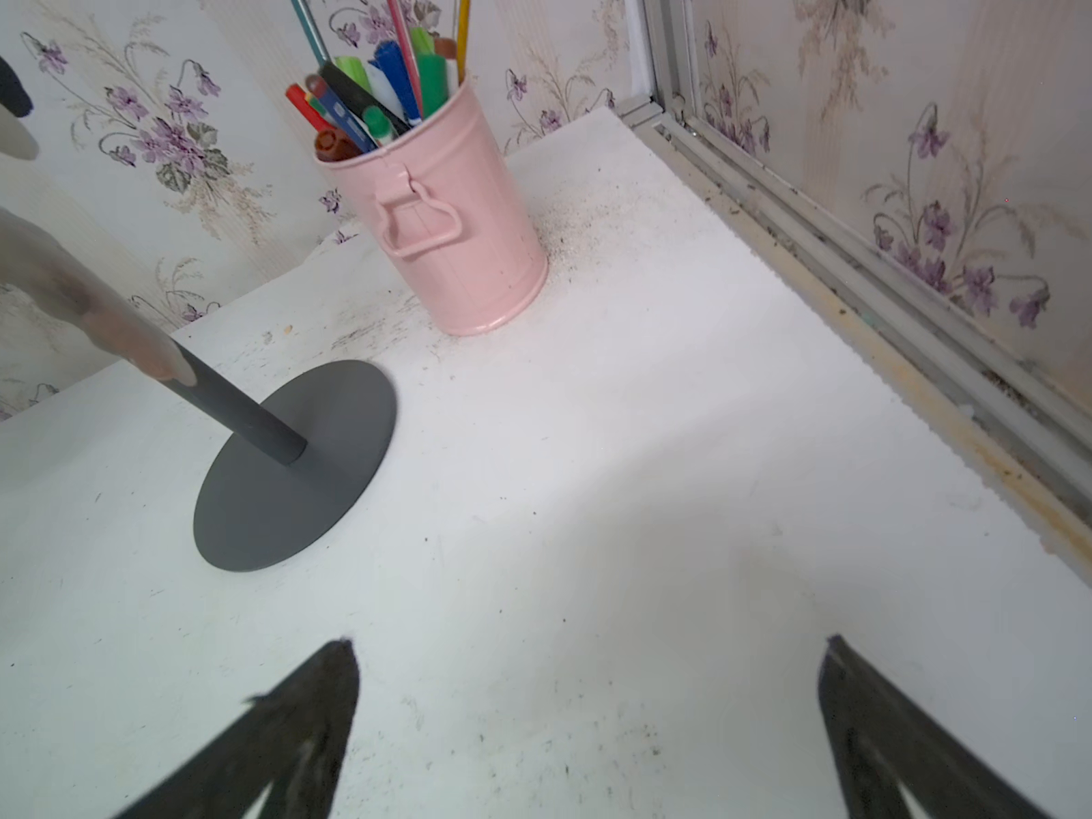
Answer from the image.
How far should the jaws open to grab the pink cup (centimetres)? Round it. Say it as you would aloud.
=> Eight centimetres.
Camera-to-pink cup range (centimetres)? Round it. Say it as you would aloud.
=> Twenty-four centimetres.
